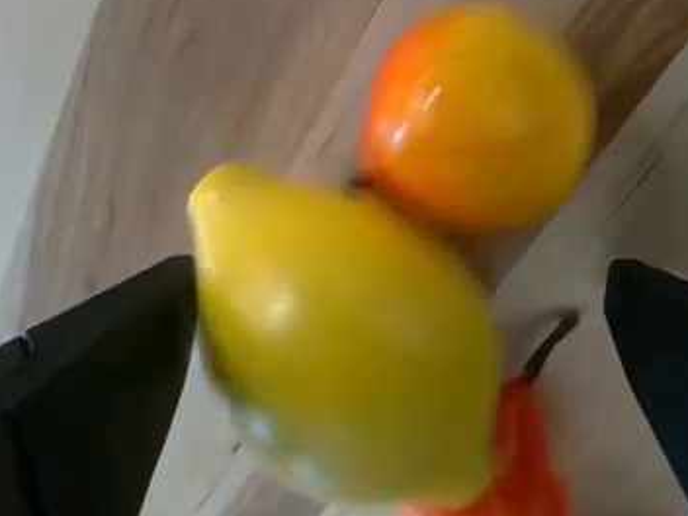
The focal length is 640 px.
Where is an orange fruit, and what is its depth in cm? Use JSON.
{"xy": [475, 118], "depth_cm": 8.4}
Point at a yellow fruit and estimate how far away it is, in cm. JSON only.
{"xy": [341, 341], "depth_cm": 8.5}
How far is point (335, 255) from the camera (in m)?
0.088
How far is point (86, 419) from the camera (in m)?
0.071
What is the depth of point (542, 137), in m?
0.085
